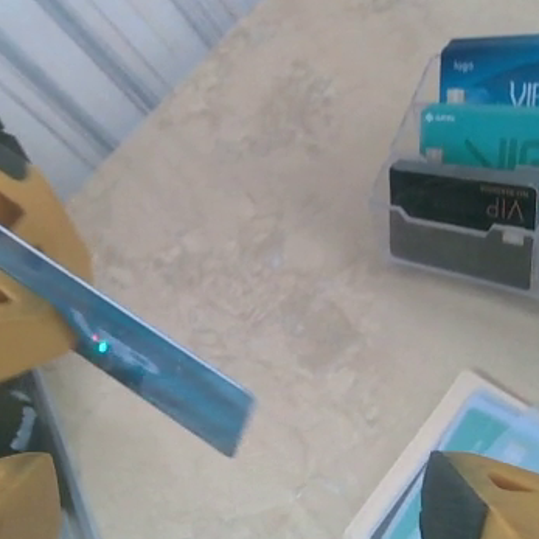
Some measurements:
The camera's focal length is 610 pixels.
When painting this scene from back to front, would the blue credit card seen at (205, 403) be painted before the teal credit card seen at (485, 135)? No
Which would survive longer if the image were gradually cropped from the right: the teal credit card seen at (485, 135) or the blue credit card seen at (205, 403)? The blue credit card
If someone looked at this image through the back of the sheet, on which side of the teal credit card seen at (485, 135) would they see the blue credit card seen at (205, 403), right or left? Right
